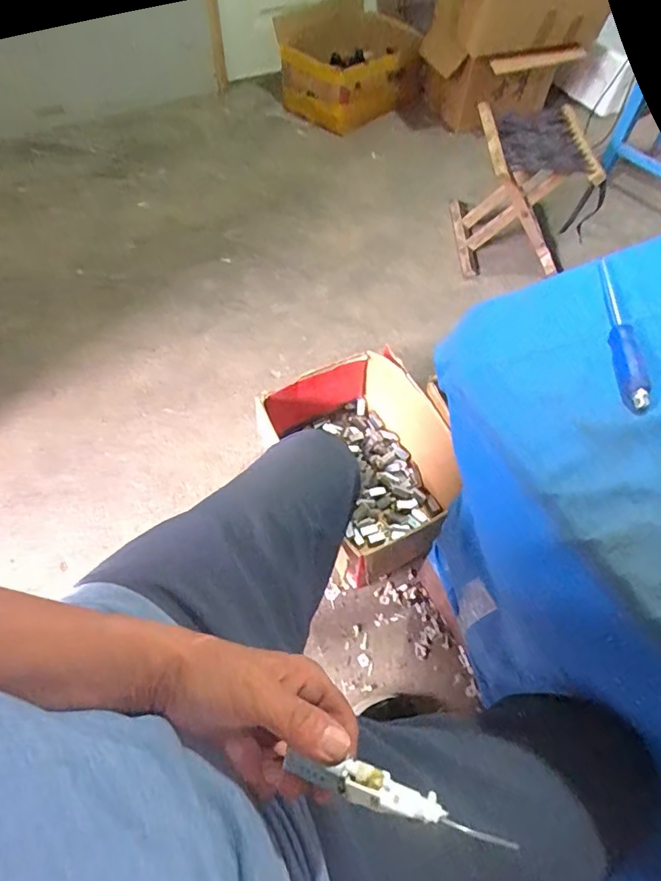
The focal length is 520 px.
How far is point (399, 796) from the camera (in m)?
0.263
